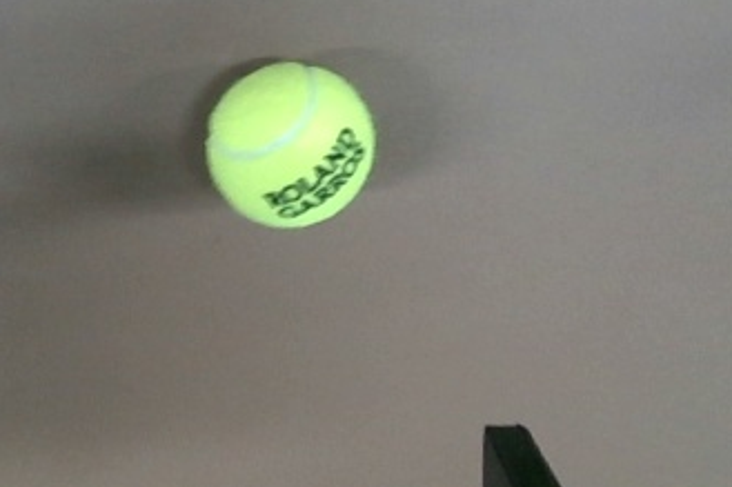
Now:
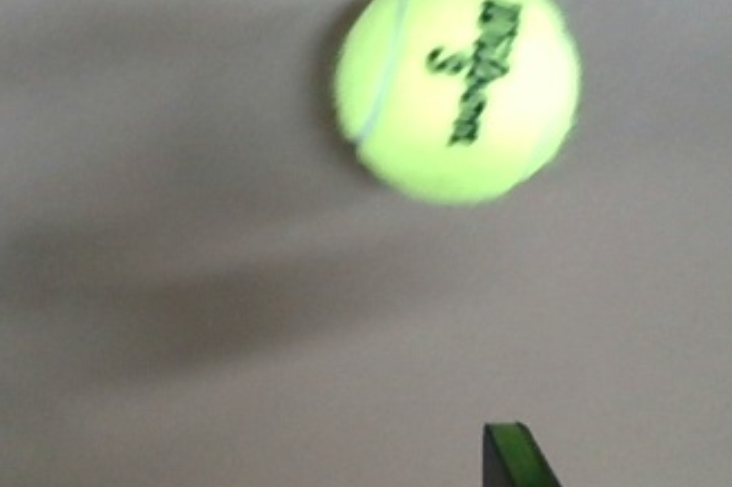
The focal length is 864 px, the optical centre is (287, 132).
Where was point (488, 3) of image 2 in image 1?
out of view
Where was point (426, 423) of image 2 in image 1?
[542, 84]
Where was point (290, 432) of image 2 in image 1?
[436, 72]
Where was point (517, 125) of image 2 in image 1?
out of view
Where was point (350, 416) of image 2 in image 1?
[485, 68]
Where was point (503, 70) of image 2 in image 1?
out of view
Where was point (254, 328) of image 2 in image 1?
out of view
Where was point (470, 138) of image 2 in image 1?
out of view
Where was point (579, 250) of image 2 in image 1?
out of view
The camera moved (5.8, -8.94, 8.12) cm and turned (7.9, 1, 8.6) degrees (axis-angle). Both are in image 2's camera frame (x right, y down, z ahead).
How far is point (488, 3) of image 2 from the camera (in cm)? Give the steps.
Same point in image 1: out of view, so can't triangulate
Estimated depth ~ 23.2 cm
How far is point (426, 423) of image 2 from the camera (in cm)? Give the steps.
Same point in image 1: (542, 84)
Lens distortion: small
Without the rotation = (542, 84) rotated by (-7.9, -1, -8.6) degrees = (524, 167)
Disparity in y = 167 - 423 = -256 px
Pixels from centre = 167 - 132 = 35 px
Depth = (focal length * move down - pixels from centre * move ahead) / disparity = (864 * (-8.94) - 35 * 8.12) / (-256) = (-7724.16 - 284.2) / (-256) = -8008.36 / (-256) = 31.3 cm
